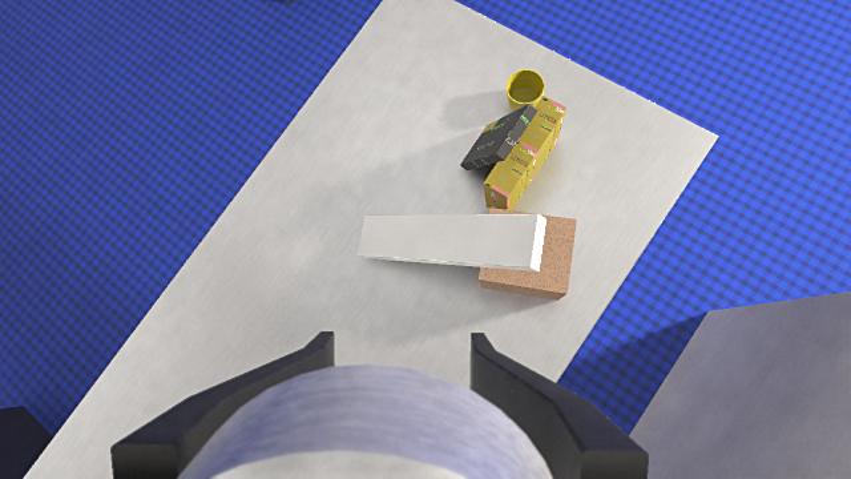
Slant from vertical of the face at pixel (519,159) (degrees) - 90°
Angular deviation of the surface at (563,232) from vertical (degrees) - 90°
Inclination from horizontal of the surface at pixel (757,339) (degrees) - 90°
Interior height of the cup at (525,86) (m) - 0.035 m
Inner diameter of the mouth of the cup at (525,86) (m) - 0.046 m
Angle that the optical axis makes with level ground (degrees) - 75°
